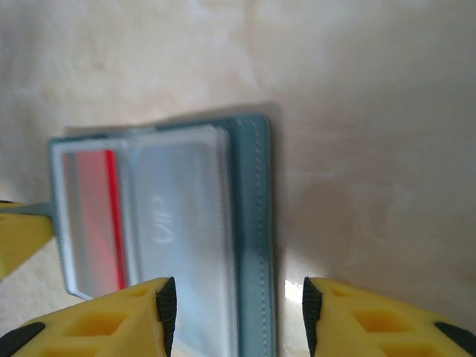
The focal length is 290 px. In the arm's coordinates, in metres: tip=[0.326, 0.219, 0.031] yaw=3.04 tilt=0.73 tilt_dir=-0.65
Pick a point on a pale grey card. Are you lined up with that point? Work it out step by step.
Pale grey card: pixel (175, 216)
Spot straight below the gripper: (266, 276)
Offset right in the picture ≈ -0.042 m
Offset up in the picture ≈ 0.017 m
Picture right, in the arm's axes = (cos(yaw), sin(yaw)) = (cos(3.04), sin(3.04)) = (-0.995, 0.101)
Picture up, in the arm's axes = (-sin(yaw), cos(yaw)) = (-0.101, -0.995)
Move = offset right × picture right + offset up × picture up = -0.042 × (-0.995, 0.101) + 0.017 × (-0.101, -0.995) = (0.040, -0.021) m
Target = tip + move = (0.326, 0.219) + (0.040, -0.021) = (0.366, 0.198) m
Distance to move = √(0.040² + (-0.021)²) = 0.045 m
Lined up (within 0.02 m)? 0.045 ≥ 0.02, so no
